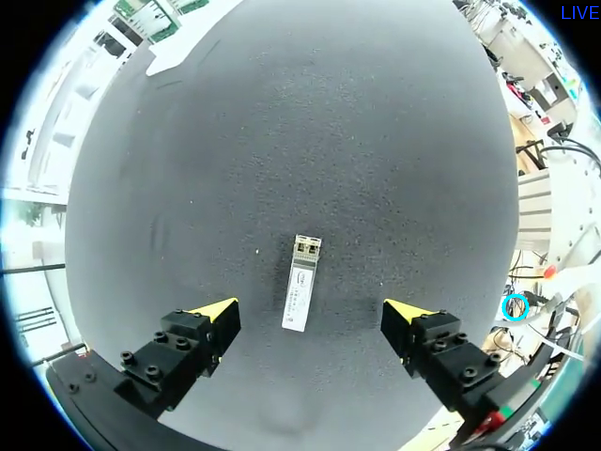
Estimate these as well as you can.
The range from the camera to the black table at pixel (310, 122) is 11 centimeters.
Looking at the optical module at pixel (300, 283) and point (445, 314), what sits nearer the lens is point (445, 314).
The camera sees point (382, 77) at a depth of 11 centimeters.
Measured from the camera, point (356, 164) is 11 centimeters away.
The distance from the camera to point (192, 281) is 12 centimeters.
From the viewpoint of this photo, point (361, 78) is 11 centimeters away.
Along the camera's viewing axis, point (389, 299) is 11 centimeters out.
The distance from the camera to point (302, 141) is 11 centimeters.
